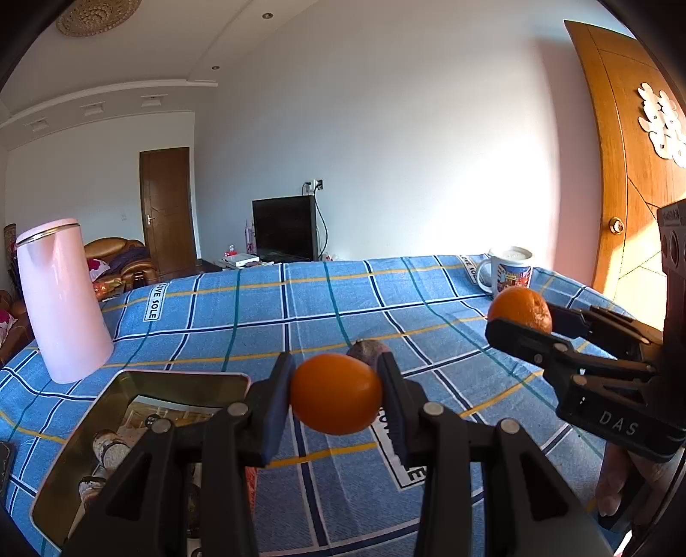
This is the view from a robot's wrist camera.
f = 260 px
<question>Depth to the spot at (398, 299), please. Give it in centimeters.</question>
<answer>That's 43.6 cm.</answer>
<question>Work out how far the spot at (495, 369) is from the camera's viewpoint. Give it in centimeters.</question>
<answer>Depth: 25.0 cm.</answer>
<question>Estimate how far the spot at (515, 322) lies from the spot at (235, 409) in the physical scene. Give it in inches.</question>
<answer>Approximately 5.4 in.</answer>
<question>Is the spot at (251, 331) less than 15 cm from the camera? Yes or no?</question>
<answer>no</answer>
